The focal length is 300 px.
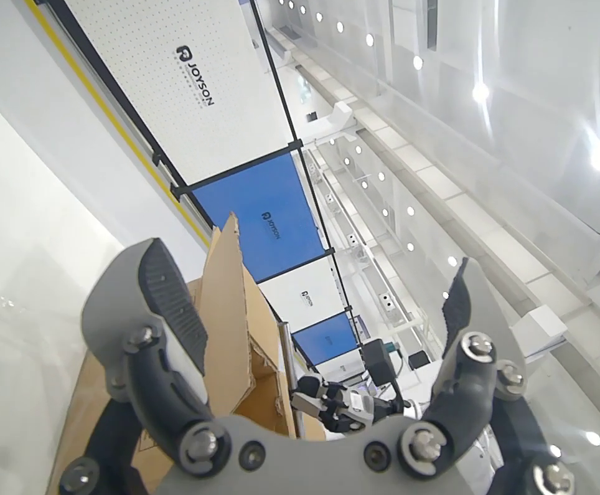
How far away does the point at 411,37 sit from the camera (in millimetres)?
9072

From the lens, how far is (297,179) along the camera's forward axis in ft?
9.210

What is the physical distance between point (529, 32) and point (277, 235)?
302.62 inches

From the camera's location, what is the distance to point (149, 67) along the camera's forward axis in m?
1.959

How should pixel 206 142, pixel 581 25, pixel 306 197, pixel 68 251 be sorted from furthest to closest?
pixel 581 25 > pixel 306 197 > pixel 206 142 > pixel 68 251

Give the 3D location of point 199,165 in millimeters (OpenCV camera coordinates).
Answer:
(-833, -679, 2498)

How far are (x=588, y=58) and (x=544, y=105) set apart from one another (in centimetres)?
130.9

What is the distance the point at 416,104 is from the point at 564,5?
4.837 metres

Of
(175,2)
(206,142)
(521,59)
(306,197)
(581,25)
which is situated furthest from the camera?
(521,59)

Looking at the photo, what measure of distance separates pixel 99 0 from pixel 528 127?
884.4 cm

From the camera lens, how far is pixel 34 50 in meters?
1.447

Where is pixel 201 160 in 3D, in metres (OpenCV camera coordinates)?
(-0.805, -0.714, 2.473)

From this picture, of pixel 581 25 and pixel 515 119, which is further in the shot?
pixel 515 119

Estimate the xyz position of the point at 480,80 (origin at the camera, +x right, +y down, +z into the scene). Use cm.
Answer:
(490.4, -455.4, 762.7)

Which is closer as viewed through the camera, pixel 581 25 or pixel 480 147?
pixel 581 25

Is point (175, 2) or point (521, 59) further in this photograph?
point (521, 59)

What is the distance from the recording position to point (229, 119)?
2.298 meters

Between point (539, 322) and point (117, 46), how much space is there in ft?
27.383

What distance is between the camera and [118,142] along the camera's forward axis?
1.976m

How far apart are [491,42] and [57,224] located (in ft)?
32.152

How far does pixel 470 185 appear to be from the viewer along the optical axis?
896.4cm

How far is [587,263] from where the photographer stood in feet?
22.055

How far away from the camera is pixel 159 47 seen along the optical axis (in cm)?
189.5
